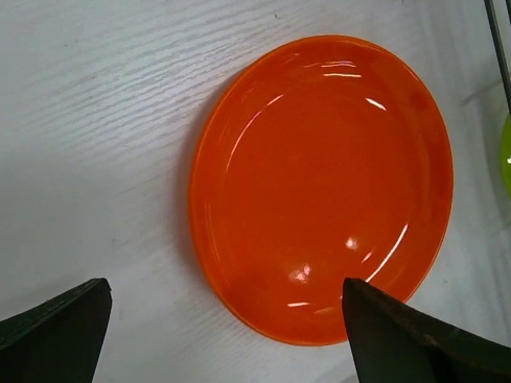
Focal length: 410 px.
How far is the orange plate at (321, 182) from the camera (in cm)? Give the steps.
Physical span: about 14.8 cm
Opposite edges: (320, 37), (320, 344)
Apparent span = 344 - 37 = 307 px
Distance = focal length * physical span / apparent span = 410 * 14.8 / 307 = 19.8 cm
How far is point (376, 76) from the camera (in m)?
0.199
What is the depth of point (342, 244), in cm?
21.8
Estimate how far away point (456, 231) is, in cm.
25.5
